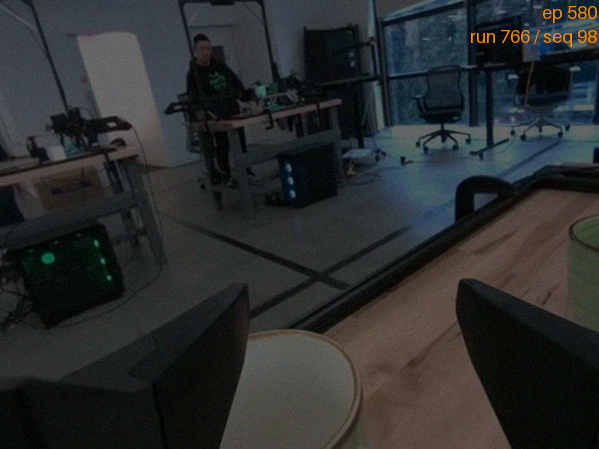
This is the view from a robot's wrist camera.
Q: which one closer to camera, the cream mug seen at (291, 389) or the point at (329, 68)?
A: cream mug seen at (291, 389)
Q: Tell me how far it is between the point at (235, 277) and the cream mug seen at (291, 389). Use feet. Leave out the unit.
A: 8.0
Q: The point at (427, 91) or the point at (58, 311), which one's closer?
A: point at (58, 311)
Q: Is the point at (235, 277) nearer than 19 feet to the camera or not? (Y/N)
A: Y
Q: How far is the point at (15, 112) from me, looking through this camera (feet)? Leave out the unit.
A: 15.1
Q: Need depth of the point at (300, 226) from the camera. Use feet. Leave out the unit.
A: 10.7
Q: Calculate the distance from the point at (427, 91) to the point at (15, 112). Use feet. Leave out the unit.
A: 15.9
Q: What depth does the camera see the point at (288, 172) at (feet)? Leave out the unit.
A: 11.9
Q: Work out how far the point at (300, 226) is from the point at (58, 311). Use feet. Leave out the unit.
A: 5.7
